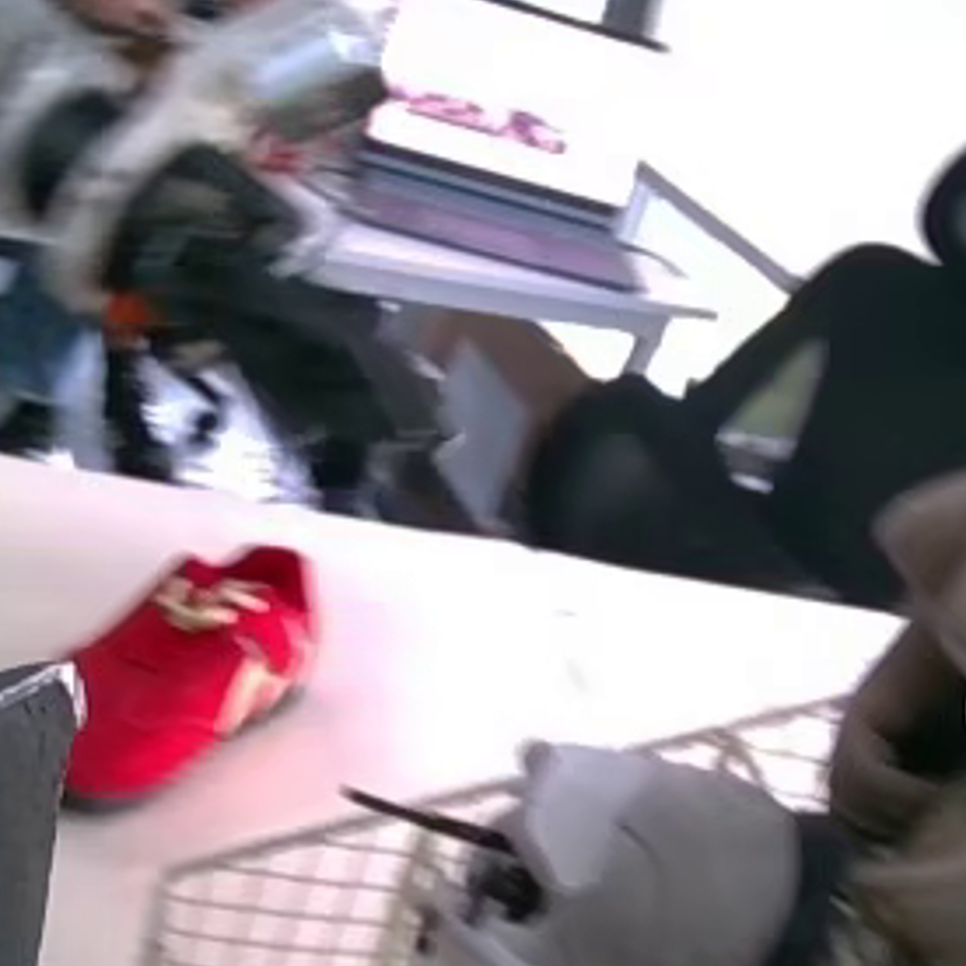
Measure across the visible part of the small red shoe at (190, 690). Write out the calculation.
Actual size: about 6.6 cm
Opposite edges: (135, 610), (225, 740)
Apparent size = sqrt((225 - 135)^2 + (740 - 610)^2) = 158 px
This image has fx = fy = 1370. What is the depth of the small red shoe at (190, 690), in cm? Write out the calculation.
Depth = focal length * actual size / apparent size = 1370 * 6.6 / 158 = 57.2 cm
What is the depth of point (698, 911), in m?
0.267
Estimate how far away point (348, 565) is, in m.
0.730
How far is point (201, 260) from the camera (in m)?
0.390
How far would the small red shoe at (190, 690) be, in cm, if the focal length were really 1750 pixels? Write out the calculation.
Depth = focal length * actual size / apparent size = 1750 * 6.6 / 158 = 73.1 cm
